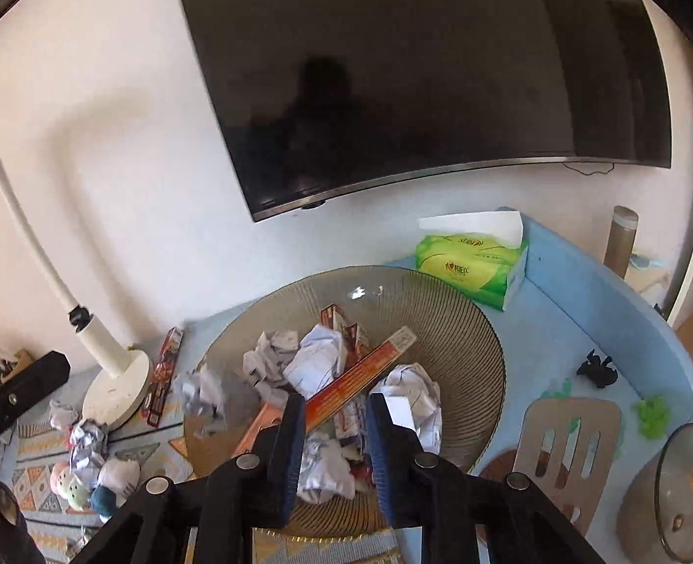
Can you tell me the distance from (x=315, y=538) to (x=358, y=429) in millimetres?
88

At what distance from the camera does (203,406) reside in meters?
0.202

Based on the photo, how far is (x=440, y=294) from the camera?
0.274 metres

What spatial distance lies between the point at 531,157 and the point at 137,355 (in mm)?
634

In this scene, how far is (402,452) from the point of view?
7.7cm

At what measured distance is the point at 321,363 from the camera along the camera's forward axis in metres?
0.227

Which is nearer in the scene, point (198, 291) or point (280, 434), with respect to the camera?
point (280, 434)

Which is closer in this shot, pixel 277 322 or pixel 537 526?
pixel 537 526

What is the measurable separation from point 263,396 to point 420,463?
19.1 cm

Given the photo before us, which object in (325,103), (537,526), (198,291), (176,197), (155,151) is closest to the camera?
(537,526)

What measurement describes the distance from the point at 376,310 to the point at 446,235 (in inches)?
5.21

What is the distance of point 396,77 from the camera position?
24.6 centimetres

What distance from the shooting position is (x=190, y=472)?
0.233 metres

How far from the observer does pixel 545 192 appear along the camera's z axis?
45.8cm

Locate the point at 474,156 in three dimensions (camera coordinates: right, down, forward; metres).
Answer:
(0.143, -0.146, 0.302)

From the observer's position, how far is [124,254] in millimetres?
355

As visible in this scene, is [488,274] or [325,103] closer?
[325,103]

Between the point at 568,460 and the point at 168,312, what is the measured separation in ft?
1.681

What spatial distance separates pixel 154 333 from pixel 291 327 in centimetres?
28.1

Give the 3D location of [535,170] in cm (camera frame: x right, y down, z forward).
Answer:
(32.9, -20.7, 43.4)

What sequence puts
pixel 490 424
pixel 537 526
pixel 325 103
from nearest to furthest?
pixel 537 526
pixel 490 424
pixel 325 103

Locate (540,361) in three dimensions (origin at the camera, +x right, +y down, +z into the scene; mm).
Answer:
(204, 74, 260)

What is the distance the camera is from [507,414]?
0.225 m
